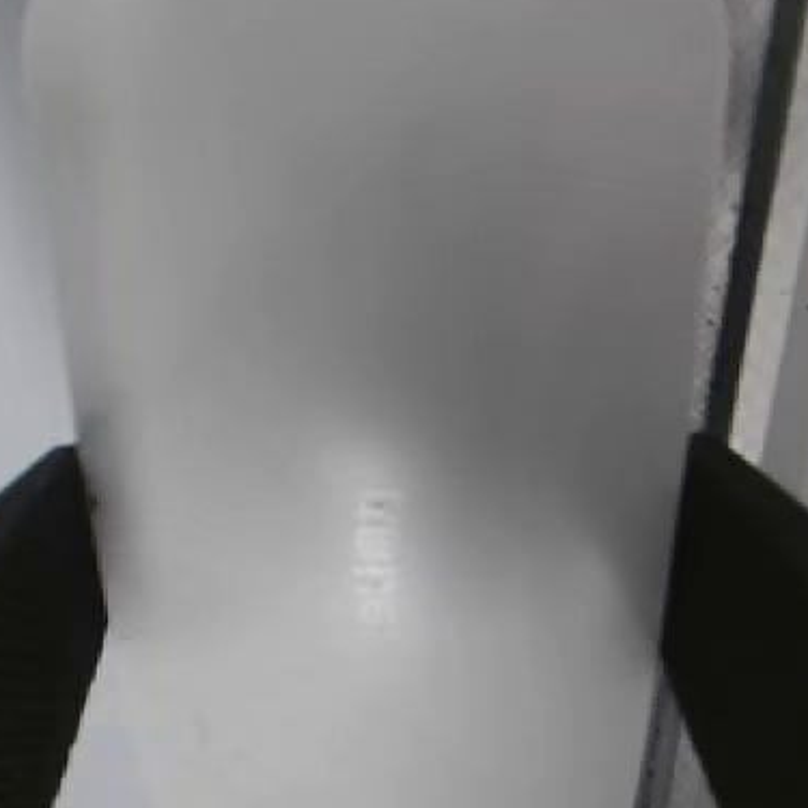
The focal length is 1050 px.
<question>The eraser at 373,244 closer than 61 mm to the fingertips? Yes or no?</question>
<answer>Yes</answer>
